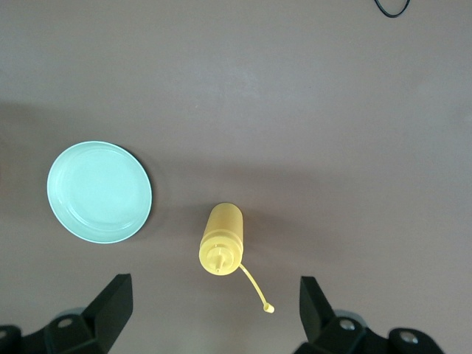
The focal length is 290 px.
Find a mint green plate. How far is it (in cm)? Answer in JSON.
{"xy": [99, 186], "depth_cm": 55.0}
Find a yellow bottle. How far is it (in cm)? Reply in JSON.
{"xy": [222, 248], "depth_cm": 39.6}
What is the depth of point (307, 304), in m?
0.130
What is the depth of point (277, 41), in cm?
49.9
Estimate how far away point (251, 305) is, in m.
0.604
